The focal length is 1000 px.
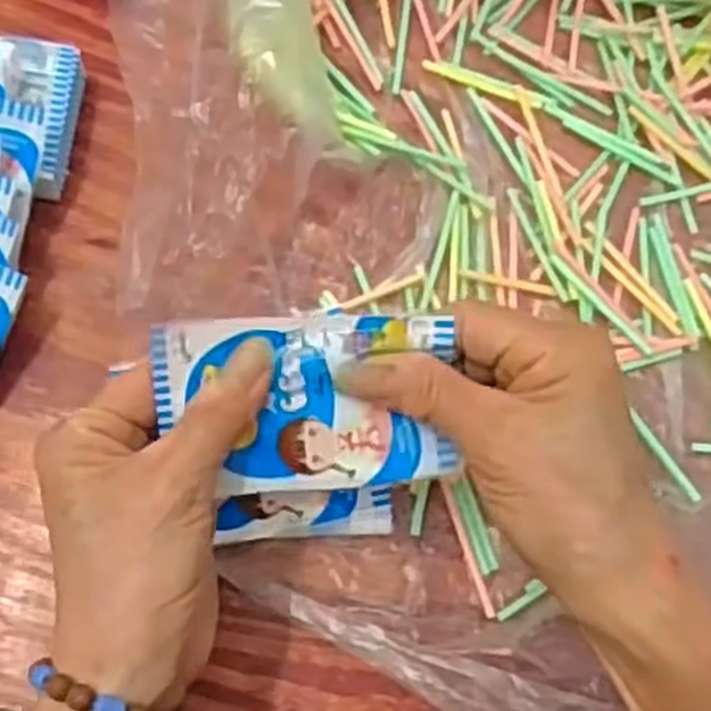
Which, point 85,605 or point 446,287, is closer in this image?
point 85,605

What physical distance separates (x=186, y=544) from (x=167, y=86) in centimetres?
23.6

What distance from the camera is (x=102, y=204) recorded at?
0.469 meters

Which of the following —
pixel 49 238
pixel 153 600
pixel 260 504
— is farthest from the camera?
pixel 49 238

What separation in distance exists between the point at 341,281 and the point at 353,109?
3.45 inches

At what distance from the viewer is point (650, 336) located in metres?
0.453

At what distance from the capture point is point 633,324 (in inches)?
17.94

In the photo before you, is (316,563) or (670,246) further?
(670,246)

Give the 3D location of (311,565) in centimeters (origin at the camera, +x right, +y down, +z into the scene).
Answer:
(-1.9, 8.8, 41.3)

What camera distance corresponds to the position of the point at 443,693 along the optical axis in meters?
0.389

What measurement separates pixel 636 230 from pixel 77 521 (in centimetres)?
29.4

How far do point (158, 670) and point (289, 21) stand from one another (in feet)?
0.909

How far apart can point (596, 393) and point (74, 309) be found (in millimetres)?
244

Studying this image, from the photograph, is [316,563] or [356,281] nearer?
[316,563]

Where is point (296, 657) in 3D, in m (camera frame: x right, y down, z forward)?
(-0.024, 0.122, 0.399)

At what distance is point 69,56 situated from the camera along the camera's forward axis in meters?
0.468

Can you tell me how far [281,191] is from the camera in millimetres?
460

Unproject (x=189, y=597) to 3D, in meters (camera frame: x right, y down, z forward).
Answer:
(-0.053, 0.077, 0.312)

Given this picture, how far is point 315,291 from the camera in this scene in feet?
1.489

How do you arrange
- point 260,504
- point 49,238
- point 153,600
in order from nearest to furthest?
1. point 153,600
2. point 260,504
3. point 49,238

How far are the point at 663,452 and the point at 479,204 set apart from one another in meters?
0.139

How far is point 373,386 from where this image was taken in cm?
34.0

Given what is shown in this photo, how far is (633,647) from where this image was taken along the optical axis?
0.309m
